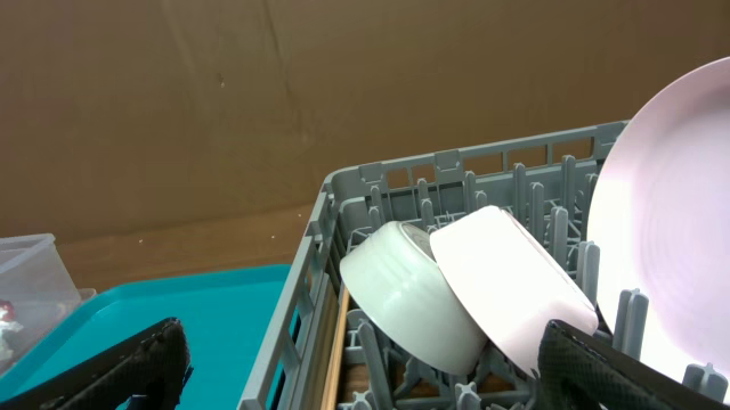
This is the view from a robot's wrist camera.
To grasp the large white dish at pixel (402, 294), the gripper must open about 4.7 cm.
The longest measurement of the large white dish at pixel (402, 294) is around 10.0 cm.
